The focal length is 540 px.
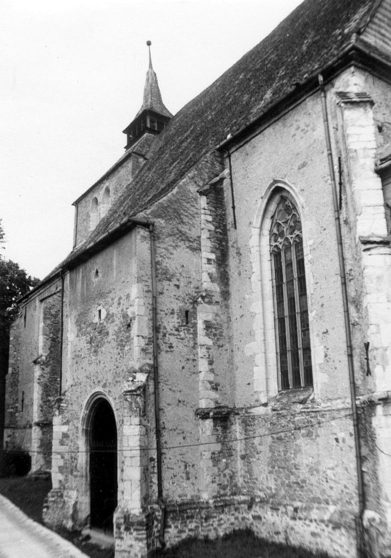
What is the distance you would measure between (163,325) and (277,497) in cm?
430

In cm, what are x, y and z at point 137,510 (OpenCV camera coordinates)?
(-116, 460, 1075)

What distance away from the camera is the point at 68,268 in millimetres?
15922

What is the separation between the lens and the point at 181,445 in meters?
11.7

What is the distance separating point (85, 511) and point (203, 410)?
14.5 feet

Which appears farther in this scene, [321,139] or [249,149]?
[249,149]

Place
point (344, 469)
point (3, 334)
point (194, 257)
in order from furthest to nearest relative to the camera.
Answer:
point (3, 334) > point (194, 257) > point (344, 469)

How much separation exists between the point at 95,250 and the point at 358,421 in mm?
8245

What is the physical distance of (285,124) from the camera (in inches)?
456

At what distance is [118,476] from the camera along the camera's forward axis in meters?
11.7

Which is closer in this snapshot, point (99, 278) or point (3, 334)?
point (99, 278)

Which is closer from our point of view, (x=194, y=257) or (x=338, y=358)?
(x=338, y=358)

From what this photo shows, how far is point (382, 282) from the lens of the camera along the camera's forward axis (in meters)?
8.83

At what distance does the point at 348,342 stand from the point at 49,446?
52.6ft

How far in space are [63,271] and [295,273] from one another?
26.1 ft

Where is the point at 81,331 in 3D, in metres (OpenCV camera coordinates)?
(-3.07, 1.41, 14.57)

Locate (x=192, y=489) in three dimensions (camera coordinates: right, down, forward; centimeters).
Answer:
(-7, 450, 1155)

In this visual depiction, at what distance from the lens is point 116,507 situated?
1205cm

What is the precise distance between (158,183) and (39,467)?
40.9ft

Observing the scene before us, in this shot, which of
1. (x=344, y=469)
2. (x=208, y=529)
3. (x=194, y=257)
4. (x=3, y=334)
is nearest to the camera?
(x=344, y=469)

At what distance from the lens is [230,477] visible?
11.6 meters

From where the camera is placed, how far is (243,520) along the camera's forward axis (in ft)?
36.7

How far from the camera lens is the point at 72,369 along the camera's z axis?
48.2ft
